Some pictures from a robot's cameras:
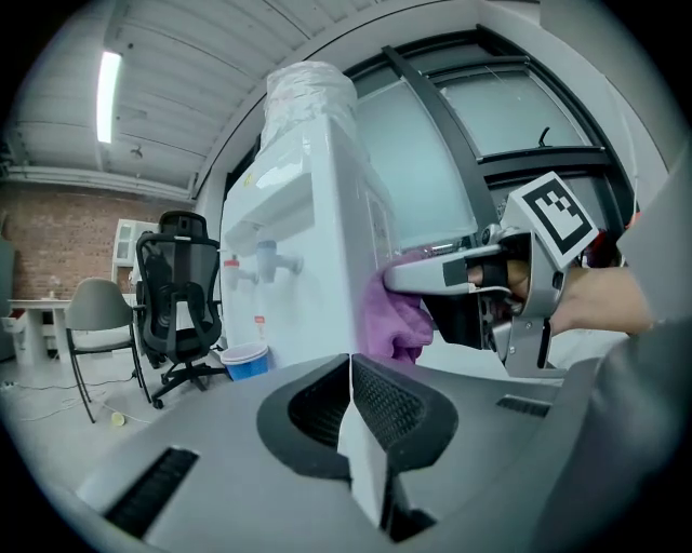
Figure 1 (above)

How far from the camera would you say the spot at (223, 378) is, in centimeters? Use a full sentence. Along the camera's viewing axis, the spot at (223, 378) is 90.9 centimeters out.
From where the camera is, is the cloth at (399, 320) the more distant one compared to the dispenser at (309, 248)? Nope.
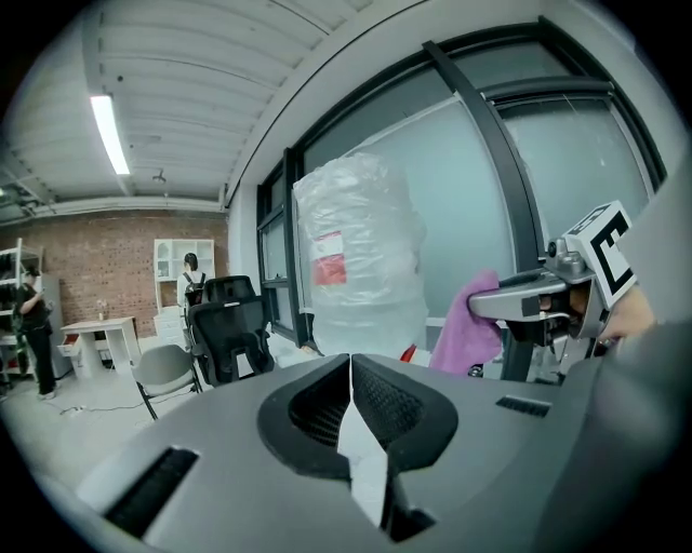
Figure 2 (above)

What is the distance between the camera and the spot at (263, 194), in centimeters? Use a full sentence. In camera coordinates, the spot at (263, 194) has a depth of 218.2 centimeters.
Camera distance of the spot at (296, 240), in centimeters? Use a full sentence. In this image, the depth of the spot at (296, 240) is roughly 160.3 centimeters.
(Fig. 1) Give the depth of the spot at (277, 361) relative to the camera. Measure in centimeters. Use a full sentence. The distance from the camera to the spot at (277, 361) is 23.1 centimeters.
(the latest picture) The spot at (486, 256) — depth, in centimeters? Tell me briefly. The depth of the spot at (486, 256) is 61.0 centimeters.
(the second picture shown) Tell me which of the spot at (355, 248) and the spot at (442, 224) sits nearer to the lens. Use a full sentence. Of the spot at (442, 224) and the spot at (355, 248), the one nearer the lens is the spot at (355, 248).
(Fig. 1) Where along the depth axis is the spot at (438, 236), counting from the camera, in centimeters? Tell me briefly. The scene depth at the spot at (438, 236) is 69.7 centimeters.
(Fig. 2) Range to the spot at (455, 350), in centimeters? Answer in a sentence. The distance between the camera and the spot at (455, 350) comes out to 15.6 centimeters.
